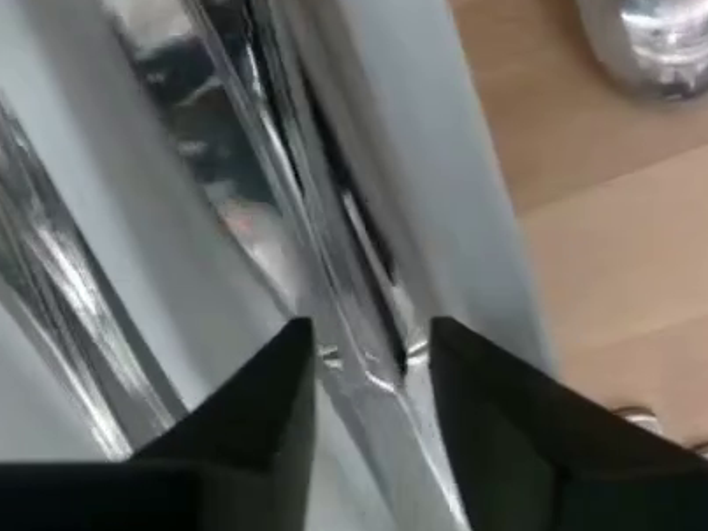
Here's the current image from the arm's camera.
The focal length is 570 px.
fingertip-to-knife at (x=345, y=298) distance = 25mm.
